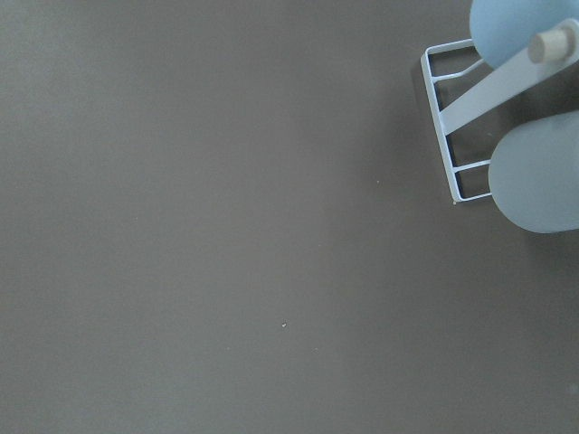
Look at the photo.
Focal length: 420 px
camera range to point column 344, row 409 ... 14.0 inches
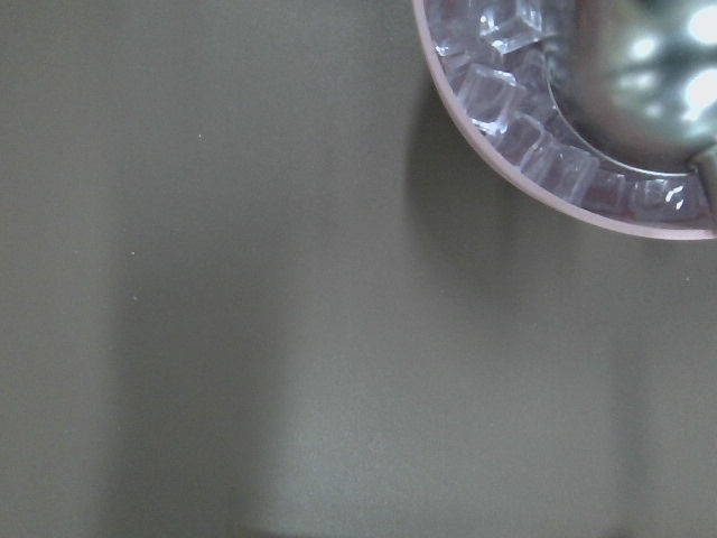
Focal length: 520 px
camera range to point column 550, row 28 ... 8.5 inches
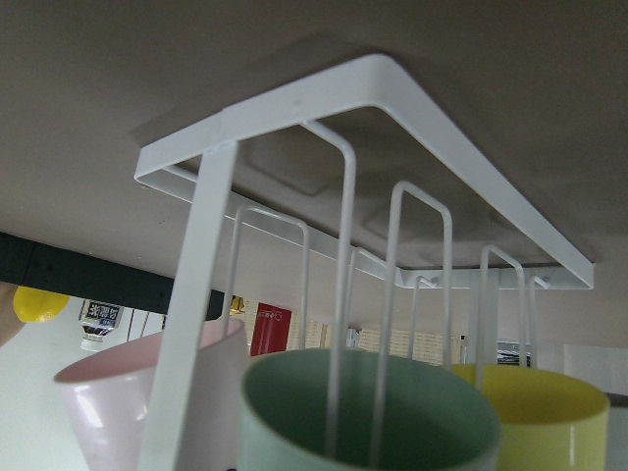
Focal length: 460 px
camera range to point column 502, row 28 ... 3.9 inches
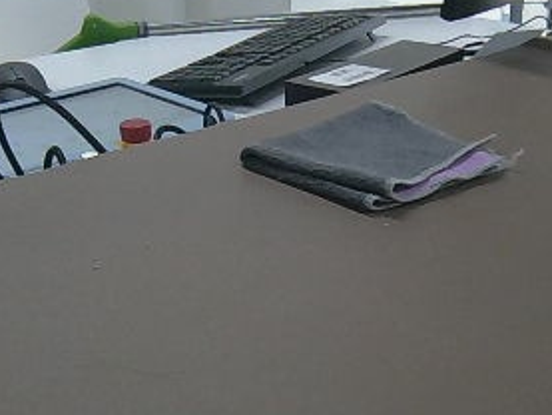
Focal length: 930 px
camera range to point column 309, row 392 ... 13.8 inches
